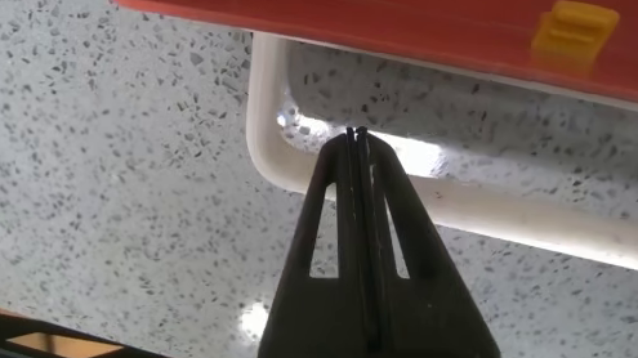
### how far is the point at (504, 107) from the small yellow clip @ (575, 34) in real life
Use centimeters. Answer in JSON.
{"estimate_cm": 3.4}

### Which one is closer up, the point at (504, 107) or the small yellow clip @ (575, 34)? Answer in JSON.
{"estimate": "small yellow clip @ (575, 34)"}

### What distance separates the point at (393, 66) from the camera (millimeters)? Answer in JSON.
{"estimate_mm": 145}

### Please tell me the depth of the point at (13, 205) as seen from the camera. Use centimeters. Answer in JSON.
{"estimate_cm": 20.3}

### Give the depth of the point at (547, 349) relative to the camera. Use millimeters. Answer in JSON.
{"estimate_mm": 193}

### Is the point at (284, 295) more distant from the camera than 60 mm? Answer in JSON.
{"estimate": true}

